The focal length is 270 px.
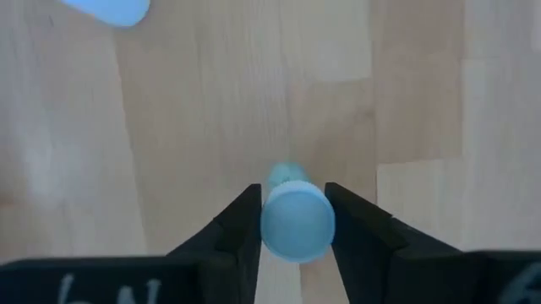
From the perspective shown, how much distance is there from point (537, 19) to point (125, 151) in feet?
0.77

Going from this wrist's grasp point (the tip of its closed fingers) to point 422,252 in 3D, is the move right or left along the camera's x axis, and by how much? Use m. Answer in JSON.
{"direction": "right", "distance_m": 0.022}

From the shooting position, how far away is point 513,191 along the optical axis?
15.1 centimetres

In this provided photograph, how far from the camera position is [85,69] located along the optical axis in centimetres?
15.5

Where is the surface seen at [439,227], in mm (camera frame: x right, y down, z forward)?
(98, 45, 156)

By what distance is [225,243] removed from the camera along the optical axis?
6.1 centimetres

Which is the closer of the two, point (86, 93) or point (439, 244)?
point (439, 244)

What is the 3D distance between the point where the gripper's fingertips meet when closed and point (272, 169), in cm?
4.9

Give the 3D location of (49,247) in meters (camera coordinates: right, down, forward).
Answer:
(-0.140, 0.062, 0.172)

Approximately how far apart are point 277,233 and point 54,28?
170 mm

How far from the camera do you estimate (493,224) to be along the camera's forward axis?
154 millimetres

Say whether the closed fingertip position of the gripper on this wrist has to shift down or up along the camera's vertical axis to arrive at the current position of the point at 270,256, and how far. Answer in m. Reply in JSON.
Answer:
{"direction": "down", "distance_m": 0.045}

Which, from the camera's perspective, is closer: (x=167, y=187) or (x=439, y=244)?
(x=439, y=244)

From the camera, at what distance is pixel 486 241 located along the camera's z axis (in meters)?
0.16

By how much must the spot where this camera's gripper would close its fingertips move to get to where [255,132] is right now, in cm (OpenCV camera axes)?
(-1.8, -2.9, 4.5)

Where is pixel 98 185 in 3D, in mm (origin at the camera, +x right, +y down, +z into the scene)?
(-104, 21, 164)

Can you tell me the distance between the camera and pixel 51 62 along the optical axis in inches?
6.12

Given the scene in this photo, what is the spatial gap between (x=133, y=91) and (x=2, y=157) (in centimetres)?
9.4

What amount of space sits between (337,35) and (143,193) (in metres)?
0.14

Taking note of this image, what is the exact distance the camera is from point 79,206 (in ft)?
0.55

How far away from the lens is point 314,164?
0.15 metres

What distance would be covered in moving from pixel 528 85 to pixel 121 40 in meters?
0.22

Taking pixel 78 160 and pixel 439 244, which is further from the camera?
pixel 78 160

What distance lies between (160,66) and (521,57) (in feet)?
0.64

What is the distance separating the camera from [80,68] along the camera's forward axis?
0.15 meters
